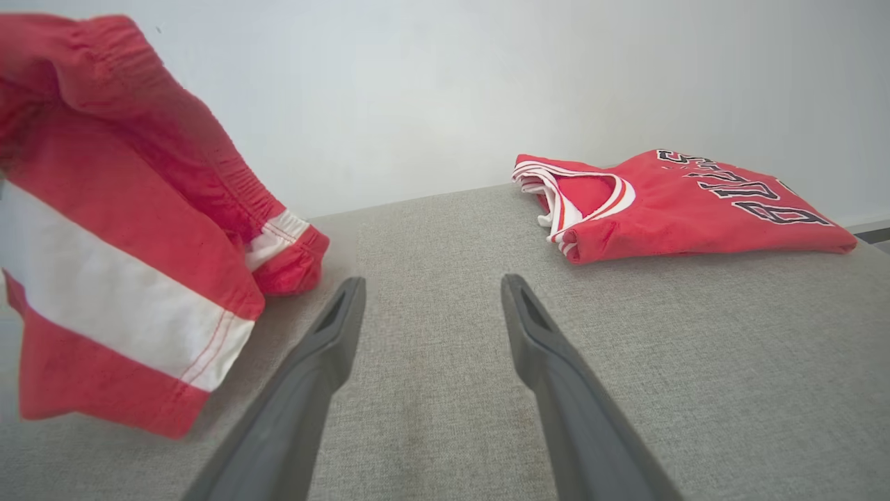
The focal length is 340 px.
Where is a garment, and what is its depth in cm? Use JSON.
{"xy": [126, 277], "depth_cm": 15.0}
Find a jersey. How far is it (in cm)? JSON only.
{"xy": [674, 204], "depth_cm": 24.4}
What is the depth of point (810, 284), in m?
0.20
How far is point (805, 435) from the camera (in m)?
0.14
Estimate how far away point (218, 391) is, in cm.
19.9
